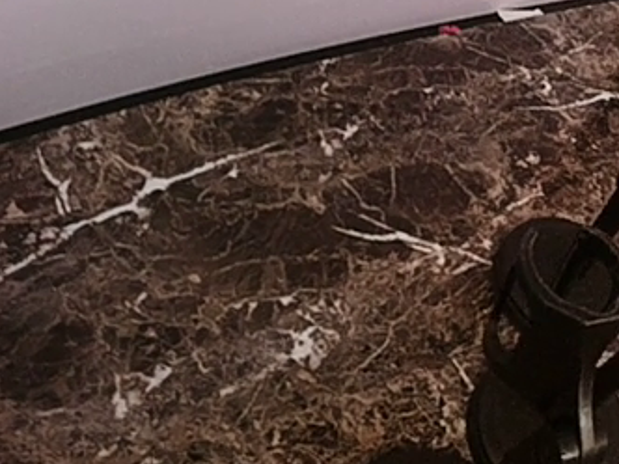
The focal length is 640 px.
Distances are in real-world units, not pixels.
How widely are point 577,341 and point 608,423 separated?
24.4cm

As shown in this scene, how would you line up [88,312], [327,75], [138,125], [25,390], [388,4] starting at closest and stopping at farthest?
[25,390] → [88,312] → [138,125] → [327,75] → [388,4]

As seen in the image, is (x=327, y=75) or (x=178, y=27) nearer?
(x=178, y=27)

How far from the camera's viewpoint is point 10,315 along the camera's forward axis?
37.2 cm

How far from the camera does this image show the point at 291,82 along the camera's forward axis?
53.6 centimetres

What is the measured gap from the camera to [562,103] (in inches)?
22.38

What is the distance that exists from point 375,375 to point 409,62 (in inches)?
12.26

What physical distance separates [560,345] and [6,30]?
0.425 m

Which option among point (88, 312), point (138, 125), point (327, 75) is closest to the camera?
point (88, 312)

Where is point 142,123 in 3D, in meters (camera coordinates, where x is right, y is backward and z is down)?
(-0.130, -0.485, -0.085)

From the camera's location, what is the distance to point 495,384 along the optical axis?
0.373 metres

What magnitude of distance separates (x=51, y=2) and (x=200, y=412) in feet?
1.015

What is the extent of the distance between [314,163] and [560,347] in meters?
0.327

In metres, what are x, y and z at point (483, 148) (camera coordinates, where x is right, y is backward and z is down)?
(0.146, -0.517, -0.068)

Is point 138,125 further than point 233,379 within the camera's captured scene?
Yes

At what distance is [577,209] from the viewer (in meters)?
0.490

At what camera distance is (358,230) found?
17.73 inches

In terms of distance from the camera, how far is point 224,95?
0.514m

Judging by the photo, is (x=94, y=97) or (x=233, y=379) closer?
(x=233, y=379)

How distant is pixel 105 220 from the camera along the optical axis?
42.6cm

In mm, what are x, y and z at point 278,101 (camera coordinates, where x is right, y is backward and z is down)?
(-25, -518, -107)

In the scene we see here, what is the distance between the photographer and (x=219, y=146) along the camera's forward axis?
48.1 centimetres

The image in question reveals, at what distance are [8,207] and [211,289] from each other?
0.161 metres
